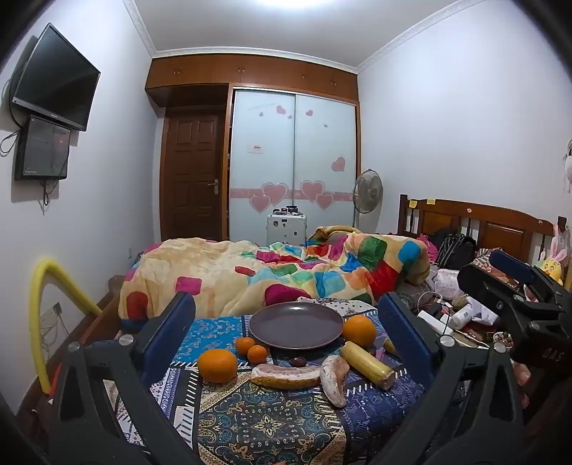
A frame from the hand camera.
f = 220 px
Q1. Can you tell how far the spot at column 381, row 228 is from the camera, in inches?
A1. 82.7 in or so.

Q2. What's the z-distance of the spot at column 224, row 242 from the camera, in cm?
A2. I'd estimate 119.0 cm.

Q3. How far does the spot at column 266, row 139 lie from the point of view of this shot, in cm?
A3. About 218.0 cm.

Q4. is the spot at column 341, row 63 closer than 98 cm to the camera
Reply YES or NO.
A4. NO

